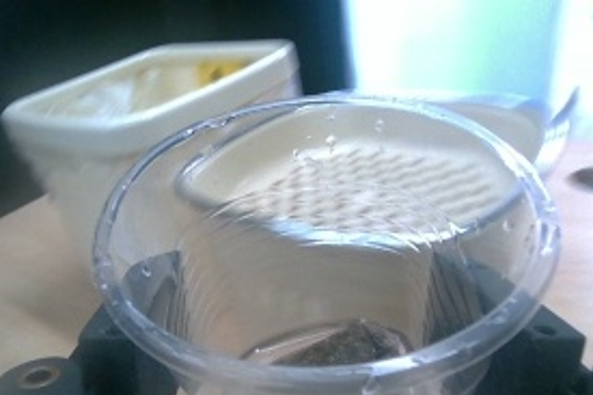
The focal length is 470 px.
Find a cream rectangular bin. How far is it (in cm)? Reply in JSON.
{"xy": [80, 126], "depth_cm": 25.1}
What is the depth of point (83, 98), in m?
0.350
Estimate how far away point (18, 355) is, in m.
0.336
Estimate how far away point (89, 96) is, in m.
0.354
